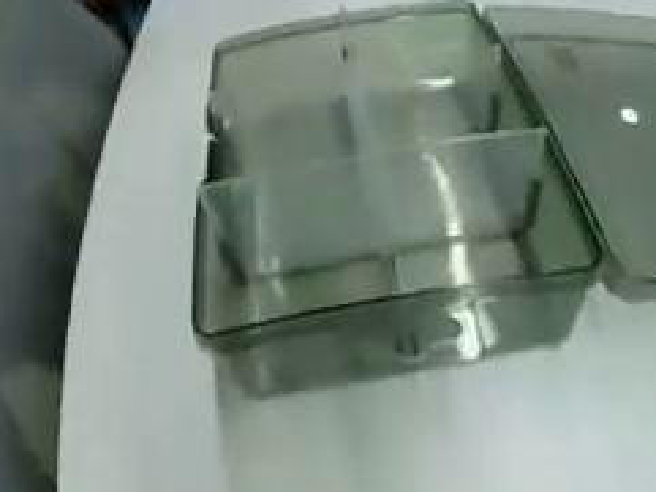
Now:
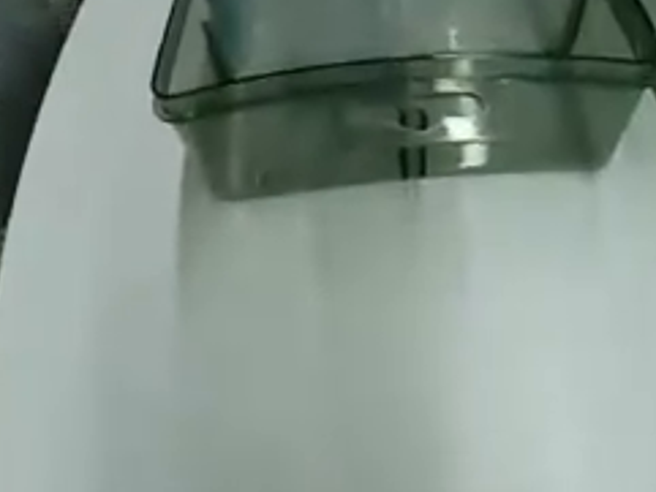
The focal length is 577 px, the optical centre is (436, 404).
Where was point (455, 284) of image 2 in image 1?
[454, 459]
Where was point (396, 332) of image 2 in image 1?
out of view
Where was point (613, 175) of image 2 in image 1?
[577, 343]
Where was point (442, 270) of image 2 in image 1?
[442, 448]
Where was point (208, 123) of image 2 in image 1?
[243, 352]
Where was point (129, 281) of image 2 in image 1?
[182, 468]
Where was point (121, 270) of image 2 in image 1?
[174, 459]
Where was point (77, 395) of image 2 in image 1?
out of view
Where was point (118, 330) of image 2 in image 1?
out of view
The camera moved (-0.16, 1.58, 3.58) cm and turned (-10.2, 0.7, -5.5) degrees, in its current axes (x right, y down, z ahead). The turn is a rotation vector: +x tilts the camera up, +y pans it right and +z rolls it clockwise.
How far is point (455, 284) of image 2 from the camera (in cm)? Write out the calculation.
Match in image 1: (454, 459)
Lens distortion: small
With the camera's turn undone = (454, 459) rotated by (10.2, -0.7, 5.5) degrees = (447, 357)
Disparity in y = 357 − 284 = 73 px
Pixels from centre = 357 − 404 = -47 px
Depth = (focal length × move down − pixels from centre × move ahead) ÷ disparity = (577 × 1.58 − (-47) × 3.58) ÷ 73 = (911.66 − (-168.26)) ÷ 73 = 1079.92 ÷ 73 = 14.8 cm
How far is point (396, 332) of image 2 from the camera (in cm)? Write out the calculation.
Match in image 1: out of view, so can't triangulate
Depth ≈ 13.8 cm
